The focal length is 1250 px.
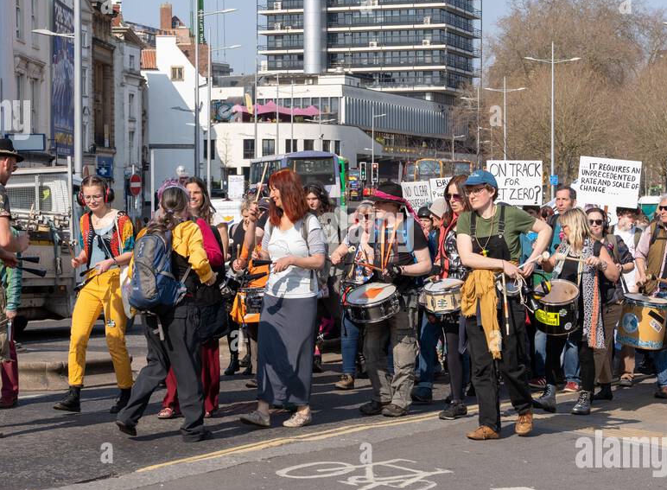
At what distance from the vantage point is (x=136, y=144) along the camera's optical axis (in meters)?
76.8

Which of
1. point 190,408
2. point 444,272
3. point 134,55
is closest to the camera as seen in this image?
point 190,408

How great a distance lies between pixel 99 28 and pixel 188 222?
57.8m

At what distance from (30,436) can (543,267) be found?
14.1 feet

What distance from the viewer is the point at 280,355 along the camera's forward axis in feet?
32.1

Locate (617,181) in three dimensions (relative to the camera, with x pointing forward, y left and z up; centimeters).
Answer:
(1873, -426, 95)

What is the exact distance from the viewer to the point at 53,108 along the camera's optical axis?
48.0 m

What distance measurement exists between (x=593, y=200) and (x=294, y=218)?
1024 cm

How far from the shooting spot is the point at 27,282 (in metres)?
16.3

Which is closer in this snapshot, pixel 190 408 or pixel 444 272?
pixel 190 408

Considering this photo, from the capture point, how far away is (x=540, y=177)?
62.2ft

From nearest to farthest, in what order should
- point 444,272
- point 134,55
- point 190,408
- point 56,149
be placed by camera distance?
point 190,408, point 444,272, point 56,149, point 134,55

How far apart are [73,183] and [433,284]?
10692 millimetres

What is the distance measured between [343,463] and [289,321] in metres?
1.63

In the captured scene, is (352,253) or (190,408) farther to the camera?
(352,253)

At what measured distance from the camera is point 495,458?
8.73 meters

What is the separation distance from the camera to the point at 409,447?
9.12m

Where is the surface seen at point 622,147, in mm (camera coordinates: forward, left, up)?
(77741, -17983, 6076)

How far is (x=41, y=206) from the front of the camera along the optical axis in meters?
19.4

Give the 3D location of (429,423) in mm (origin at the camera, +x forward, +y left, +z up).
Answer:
(10245, -790, -1460)

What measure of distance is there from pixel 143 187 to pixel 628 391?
68.5 metres

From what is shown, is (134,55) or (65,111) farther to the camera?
(134,55)

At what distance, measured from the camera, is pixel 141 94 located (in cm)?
7729
